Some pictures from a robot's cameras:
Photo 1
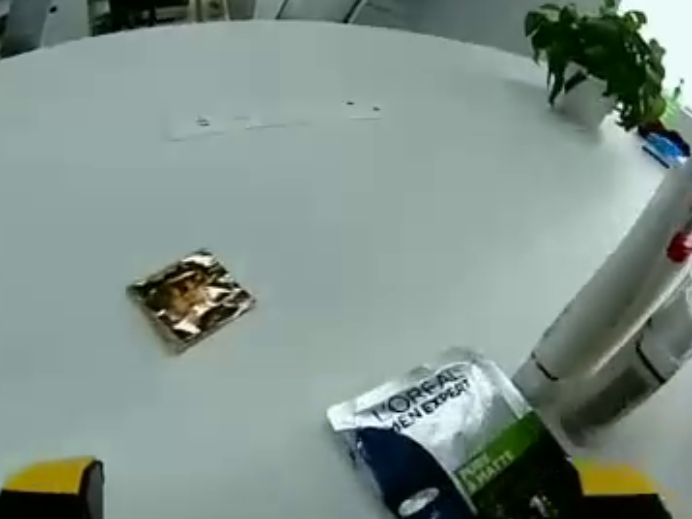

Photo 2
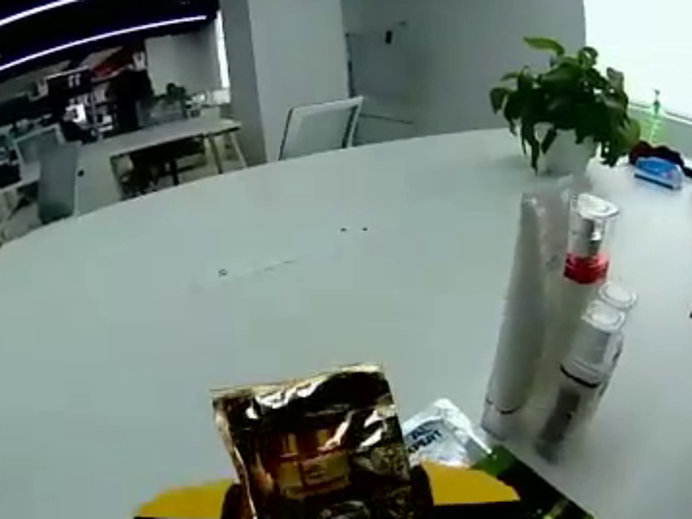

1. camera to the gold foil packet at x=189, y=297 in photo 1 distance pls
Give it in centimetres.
around 24.3 cm
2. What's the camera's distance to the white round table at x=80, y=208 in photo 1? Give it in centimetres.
around 28.4 cm
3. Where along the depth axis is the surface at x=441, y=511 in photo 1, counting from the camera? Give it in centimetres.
around 17.2 cm
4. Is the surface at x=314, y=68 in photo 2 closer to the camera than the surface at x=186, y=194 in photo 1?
no
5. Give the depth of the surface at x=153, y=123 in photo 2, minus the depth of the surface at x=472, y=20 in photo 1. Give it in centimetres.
75.1 cm
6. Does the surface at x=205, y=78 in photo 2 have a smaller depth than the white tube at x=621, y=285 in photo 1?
no
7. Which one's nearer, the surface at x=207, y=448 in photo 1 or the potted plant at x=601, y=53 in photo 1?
the surface at x=207, y=448 in photo 1
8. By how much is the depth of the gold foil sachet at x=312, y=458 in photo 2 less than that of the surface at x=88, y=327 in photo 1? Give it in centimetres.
9.5 cm
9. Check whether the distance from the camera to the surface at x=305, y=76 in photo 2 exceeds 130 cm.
yes
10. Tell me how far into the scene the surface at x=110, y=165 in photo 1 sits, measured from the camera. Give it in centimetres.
around 33.3 cm
